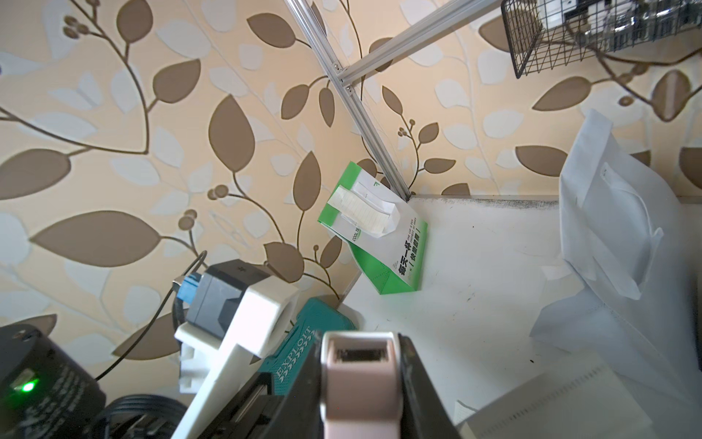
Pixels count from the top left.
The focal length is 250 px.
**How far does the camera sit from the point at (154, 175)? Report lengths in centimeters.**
46.9 cm.

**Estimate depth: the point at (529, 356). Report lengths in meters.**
0.387 m.

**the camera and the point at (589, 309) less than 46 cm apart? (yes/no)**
Yes.

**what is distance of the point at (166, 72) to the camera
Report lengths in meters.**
0.470 m.

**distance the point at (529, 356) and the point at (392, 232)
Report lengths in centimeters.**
31.9 cm.

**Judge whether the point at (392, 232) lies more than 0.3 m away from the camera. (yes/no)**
Yes.

